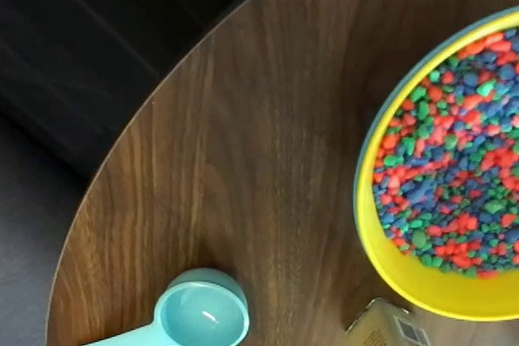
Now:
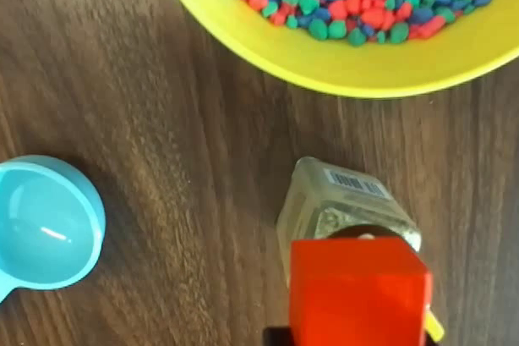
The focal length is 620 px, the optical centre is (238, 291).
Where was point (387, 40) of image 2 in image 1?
[463, 274]
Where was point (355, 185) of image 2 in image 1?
[413, 336]
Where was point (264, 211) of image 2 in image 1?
[340, 320]
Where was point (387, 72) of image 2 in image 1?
[461, 302]
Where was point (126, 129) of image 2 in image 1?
[270, 258]
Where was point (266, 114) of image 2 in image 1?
[363, 268]
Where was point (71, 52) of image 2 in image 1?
[253, 208]
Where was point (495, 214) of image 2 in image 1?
out of view
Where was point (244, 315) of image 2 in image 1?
out of view
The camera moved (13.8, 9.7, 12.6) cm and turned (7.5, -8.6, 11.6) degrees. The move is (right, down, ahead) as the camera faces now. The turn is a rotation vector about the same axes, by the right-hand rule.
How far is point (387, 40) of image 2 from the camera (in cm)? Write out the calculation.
Match in image 1: (463, 274)
Lens distortion: small
Without the rotation = (463, 274) rotated by (-7.5, 8.6, -11.6) degrees = (574, 299)
Disparity in y = 299 − 40 = 259 px
Pixels from centre = 299 − 291 = 8 px
Depth = (focal length × move down − pixels from centre × move ahead) ÷ disparity = (620 × 9.7 − 8 × 12.6) ÷ 259 = (6014 − 100.8) ÷ 259 = 5913.2 ÷ 259 = 22.8 cm
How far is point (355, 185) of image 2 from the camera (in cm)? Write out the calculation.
Match in image 1: (413, 336)
Lens distortion: small
Without the rotation = (413, 336) rotated by (-7.5, 8.6, -11.6) degrees = (536, 374)
Disparity in y = 374 − 185 = 189 px
Pixels from centre = 374 − 291 = 83 px
Depth = (focal length × move down − pixels from centre × move ahead) ÷ disparity = (620 × 9.7 − 83 × 12.6) ÷ 189 = (6014 − 1045.8) ÷ 189 = 4968.2 ÷ 189 = 26.3 cm
